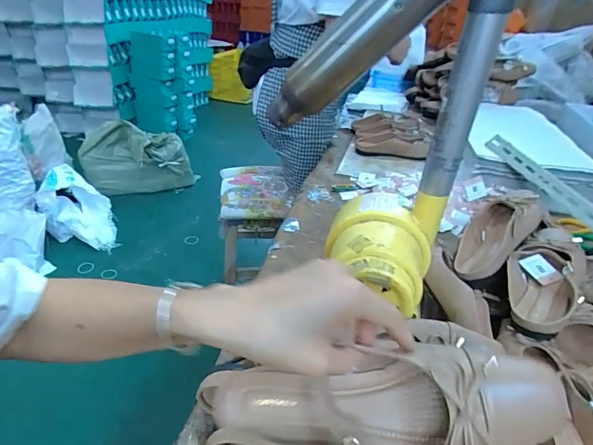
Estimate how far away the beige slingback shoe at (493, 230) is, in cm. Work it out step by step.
Edge pixels: (531, 193), (457, 275)
Physical size across the view ≈ 17.1 cm
Size in the image = √((531 − 457)² + (275 − 193)²) = 110 px
Focal length ≈ 400 px
Distance = focal length × physical size / size in the image = 400 × 17.1 / 110 = 62.2 cm
